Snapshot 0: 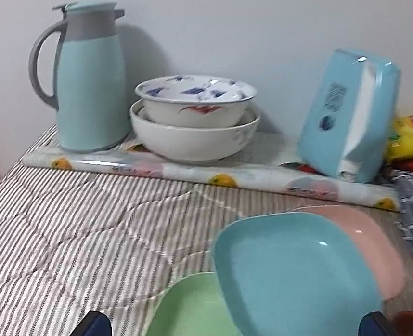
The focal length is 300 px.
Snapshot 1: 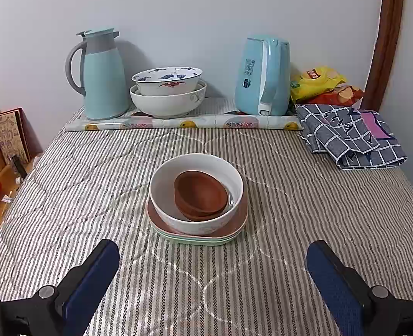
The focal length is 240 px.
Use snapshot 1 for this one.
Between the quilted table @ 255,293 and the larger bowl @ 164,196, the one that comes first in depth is the quilted table.
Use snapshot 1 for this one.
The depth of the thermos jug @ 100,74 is 51.4 cm.
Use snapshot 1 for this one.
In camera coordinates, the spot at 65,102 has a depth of 68.3 cm.
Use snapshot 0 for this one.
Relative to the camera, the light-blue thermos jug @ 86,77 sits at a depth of 40.8 cm.
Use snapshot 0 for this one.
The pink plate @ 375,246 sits 31.5 cm from the camera.
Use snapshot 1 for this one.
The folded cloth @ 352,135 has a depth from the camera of 48.4 cm.
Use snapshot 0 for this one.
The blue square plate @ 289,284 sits 24.2 cm from the camera.
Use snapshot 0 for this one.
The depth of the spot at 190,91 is 51.4 cm.
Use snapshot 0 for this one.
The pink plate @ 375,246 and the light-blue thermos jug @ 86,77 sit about 46.2 cm from each other.
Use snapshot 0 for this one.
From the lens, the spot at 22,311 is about 23.3 cm away.
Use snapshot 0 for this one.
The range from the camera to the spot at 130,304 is 25.5 cm.
